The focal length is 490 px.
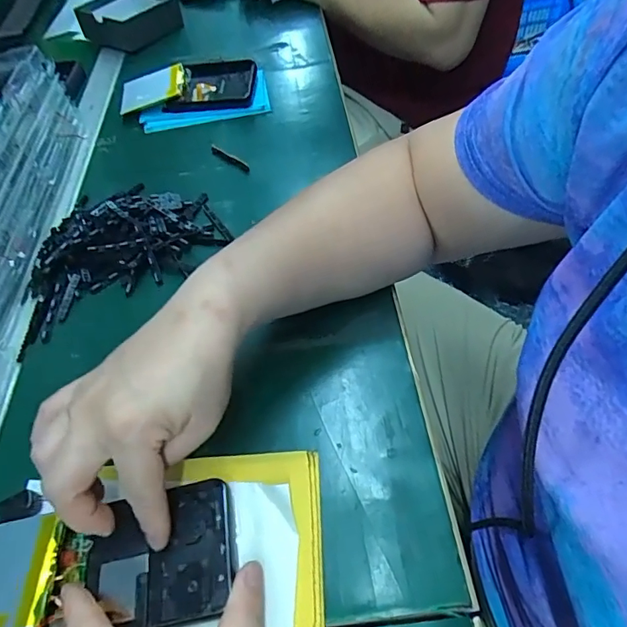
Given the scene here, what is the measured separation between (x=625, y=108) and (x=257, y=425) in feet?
0.87

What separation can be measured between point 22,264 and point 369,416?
33.1 centimetres

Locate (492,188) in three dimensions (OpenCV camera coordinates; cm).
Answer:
(10.7, -7.5, 29.4)

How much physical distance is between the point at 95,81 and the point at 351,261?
539 mm

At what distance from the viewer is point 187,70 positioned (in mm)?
614

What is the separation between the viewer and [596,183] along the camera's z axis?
226mm

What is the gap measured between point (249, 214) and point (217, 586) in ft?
1.03

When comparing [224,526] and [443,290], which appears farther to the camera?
[443,290]

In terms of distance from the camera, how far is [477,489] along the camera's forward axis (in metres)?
0.42

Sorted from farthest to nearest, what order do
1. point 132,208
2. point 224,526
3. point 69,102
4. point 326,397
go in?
point 69,102 > point 132,208 > point 326,397 > point 224,526

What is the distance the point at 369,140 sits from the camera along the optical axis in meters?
0.87

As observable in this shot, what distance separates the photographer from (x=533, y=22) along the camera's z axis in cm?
163.9

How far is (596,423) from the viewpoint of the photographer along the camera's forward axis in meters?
0.23

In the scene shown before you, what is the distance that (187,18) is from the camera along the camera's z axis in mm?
800

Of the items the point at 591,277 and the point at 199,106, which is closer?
the point at 591,277

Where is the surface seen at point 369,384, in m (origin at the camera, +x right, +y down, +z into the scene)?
(0.039, 0.049, 0.343)

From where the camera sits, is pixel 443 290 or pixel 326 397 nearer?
pixel 326 397

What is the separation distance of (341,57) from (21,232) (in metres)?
0.54

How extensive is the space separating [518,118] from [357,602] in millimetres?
273

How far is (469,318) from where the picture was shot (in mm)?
608

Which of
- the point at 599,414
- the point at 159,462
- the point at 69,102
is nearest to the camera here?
the point at 599,414

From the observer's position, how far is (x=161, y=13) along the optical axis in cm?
75.7

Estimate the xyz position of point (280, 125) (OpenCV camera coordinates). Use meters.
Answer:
(-0.040, -0.226, 0.587)
